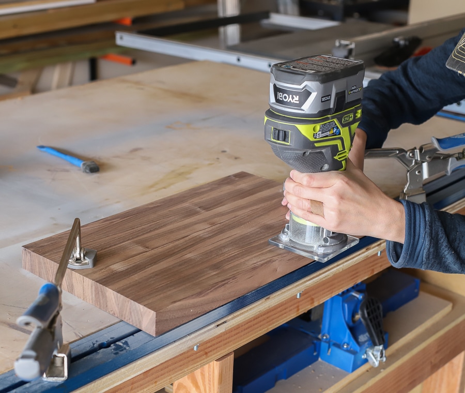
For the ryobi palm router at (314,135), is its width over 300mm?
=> No.
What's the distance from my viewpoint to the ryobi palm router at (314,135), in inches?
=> The depth is 46.2in.
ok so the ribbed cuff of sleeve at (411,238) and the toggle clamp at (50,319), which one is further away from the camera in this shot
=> The ribbed cuff of sleeve is more distant.
